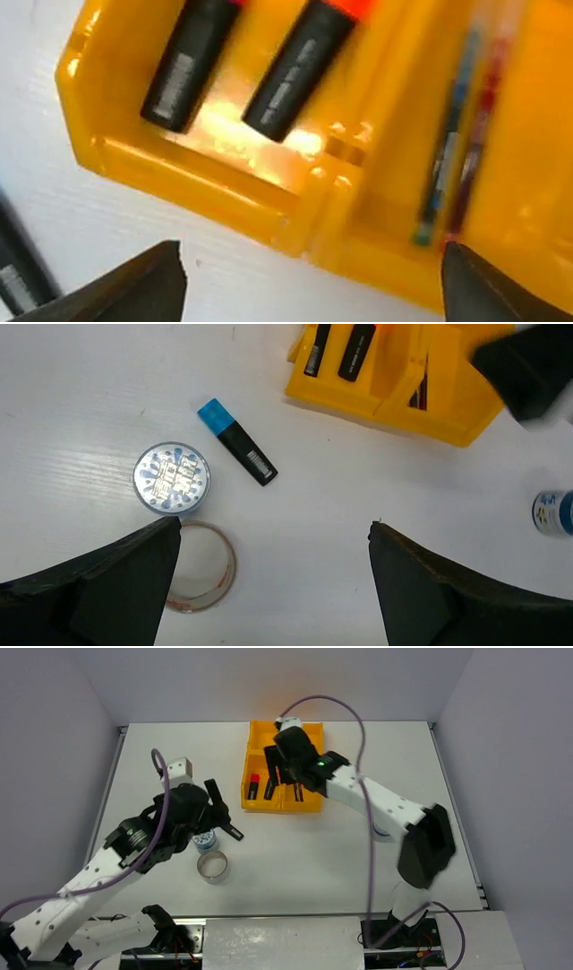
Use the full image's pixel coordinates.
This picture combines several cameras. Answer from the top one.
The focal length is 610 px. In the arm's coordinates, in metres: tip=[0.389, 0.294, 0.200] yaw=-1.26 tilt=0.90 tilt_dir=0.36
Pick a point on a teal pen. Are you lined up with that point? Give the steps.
Teal pen: pixel (452, 143)
Going straight down, the gripper lands at: (339, 231)
Offset right in the image ≈ 0.055 m
Offset up in the image ≈ 0.042 m
Image right, in the arm's axes = (cos(yaw), sin(yaw)) = (cos(-1.26), sin(-1.26)) = (0.306, -0.952)
Image up, in the arm's axes = (-sin(yaw), cos(yaw)) = (0.952, 0.306)
Move = offset right × image right + offset up × image up = 0.055 × (0.306, -0.952) + 0.042 × (0.952, 0.306) = (0.057, -0.040) m
Goal = tip + move = (0.389, 0.294) + (0.057, -0.040) = (0.446, 0.254) m
Distance to move = √(0.057² + (-0.040)²) = 0.070 m
Lined up (within 0.02 m)? 0.070 ≥ 0.02, so no
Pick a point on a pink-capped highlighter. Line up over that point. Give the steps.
Pink-capped highlighter: pixel (203, 27)
Going straight down, the gripper lands at: (339, 231)
Offset right in the image ≈ -0.070 m
Offset up in the image ≈ 0.100 m
Image right, in the arm's axes = (cos(yaw), sin(yaw)) = (cos(-1.26), sin(-1.26)) = (0.306, -0.952)
Image up, in the arm's axes = (-sin(yaw), cos(yaw)) = (0.952, 0.306)
Move = offset right × image right + offset up × image up = -0.070 × (0.306, -0.952) + 0.100 × (0.952, 0.306) = (0.074, 0.097) m
Goal = tip + move = (0.389, 0.294) + (0.074, 0.097) = (0.463, 0.391) m
Distance to move = √(0.074² + 0.097²) = 0.122 m
Already lined up (within 0.02 m)? 0.122 ≥ 0.02, so no
